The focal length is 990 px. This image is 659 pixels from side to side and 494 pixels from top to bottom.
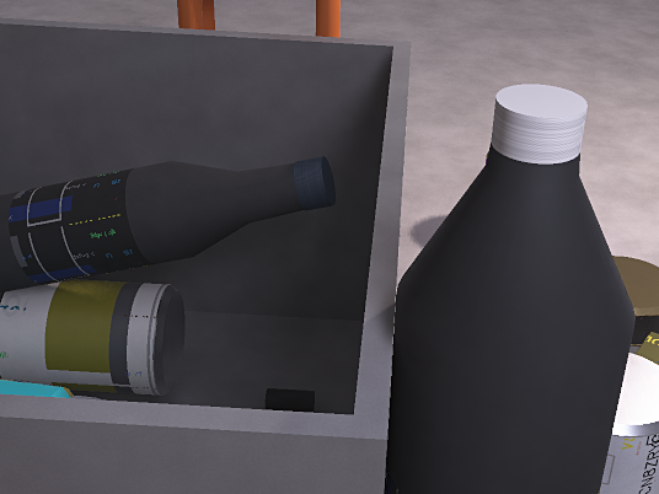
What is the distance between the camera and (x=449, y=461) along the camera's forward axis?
0.354 meters

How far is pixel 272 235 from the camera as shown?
2.395 ft

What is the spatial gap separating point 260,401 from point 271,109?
198mm

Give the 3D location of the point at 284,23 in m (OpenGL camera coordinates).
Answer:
(-0.062, 0.311, -1.408)

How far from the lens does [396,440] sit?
0.379m

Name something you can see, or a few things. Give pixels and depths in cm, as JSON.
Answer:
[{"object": "bottle", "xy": [502, 398], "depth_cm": 33.2}, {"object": "can", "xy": [90, 336], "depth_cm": 63.8}]

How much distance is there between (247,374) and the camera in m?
0.701

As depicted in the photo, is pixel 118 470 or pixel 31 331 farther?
pixel 31 331

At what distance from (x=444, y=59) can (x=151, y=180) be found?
2.536 feet

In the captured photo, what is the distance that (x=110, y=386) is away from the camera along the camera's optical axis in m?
0.653

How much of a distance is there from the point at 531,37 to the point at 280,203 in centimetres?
89.5

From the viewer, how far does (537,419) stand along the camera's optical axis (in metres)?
0.335

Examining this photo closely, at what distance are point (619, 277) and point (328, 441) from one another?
120 millimetres

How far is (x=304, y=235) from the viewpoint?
728 millimetres

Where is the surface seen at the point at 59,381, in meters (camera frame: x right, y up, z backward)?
(-0.174, -0.087, -0.653)

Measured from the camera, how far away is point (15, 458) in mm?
332
